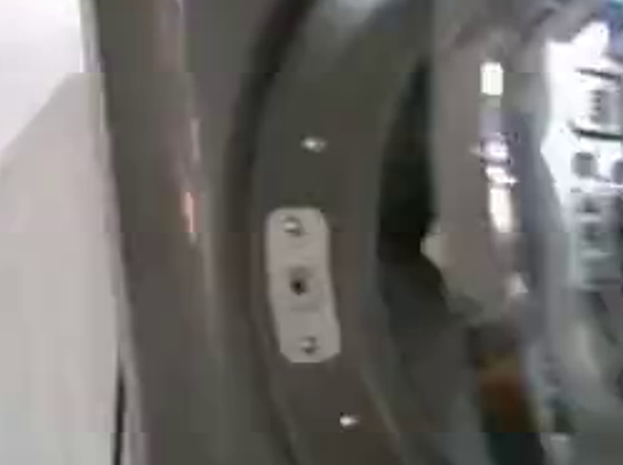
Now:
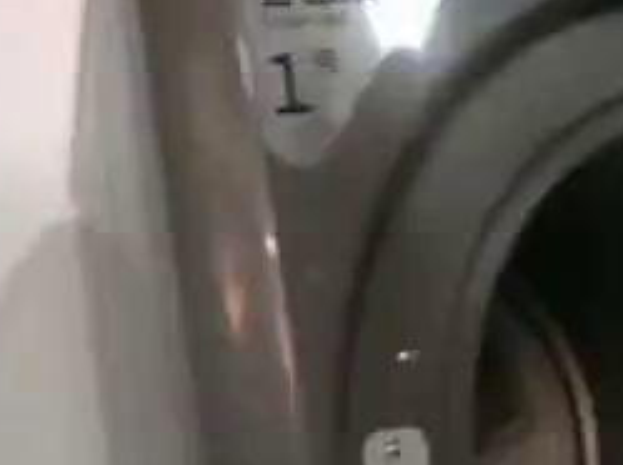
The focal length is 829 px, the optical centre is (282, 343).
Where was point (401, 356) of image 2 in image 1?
[306, 146]
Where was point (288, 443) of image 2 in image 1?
[191, 215]
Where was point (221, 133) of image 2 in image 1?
out of view
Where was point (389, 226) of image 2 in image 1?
[296, 17]
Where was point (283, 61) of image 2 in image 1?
out of view
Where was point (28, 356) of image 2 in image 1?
[45, 205]
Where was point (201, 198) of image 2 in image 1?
out of view
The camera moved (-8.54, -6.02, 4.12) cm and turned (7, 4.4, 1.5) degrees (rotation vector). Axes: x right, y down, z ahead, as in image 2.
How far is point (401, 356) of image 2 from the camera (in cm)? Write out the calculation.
Match in image 1: (306, 146)
Lens distortion: small
With the camera's turn undone = (306, 146) rotated by (-7, -4.4, -1.5) degrees = (239, 251)
Shift in x = 239 - 401 = -162 px
Pixels from centre = 239 - 282 = -43 px
Depth = (focal length * move right - pixels from centre * move ahead) / shift = (829 * (-8.54) - (-43) * 4.12) / (-162) = (-7079.66 - (-177.16)) / (-162) = -6902.5 / (-162) = 42.6 cm
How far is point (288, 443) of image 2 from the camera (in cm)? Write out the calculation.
Match in image 1: (191, 215)
Lens distortion: small
With the camera's turn undone = (191, 215) rotated by (-7, -4.4, -1.5) degrees = (125, 320)
Shift in x = 125 - 288 = -163 px
Pixels from centre = 125 - 282 = -157 px
Depth = (focal length * move right - pixels from centre * move ahead) / shift = (829 * (-8.54) - (-157) * 4.12) / (-163) = (-7079.66 - (-646.84)) / (-163) = -6432.82 / (-163) = 39.5 cm
